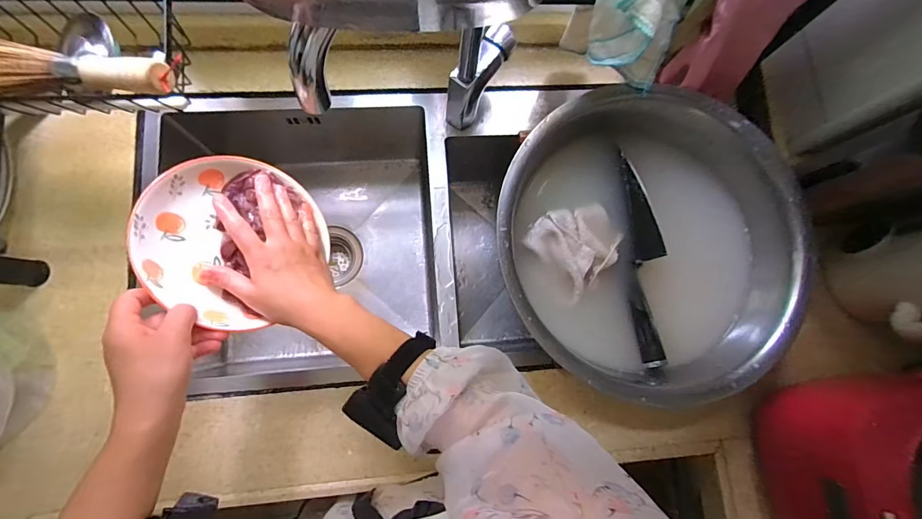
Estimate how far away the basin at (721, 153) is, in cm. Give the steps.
Edges: (655, 85), (655, 406)
Real size: about 40.8 cm
Apparent size = 406 - 85 = 321 px
Focal length: about 400 px
Depth = focal length * real size / apparent size = 400 * 40.8 / 321 = 50.8 cm
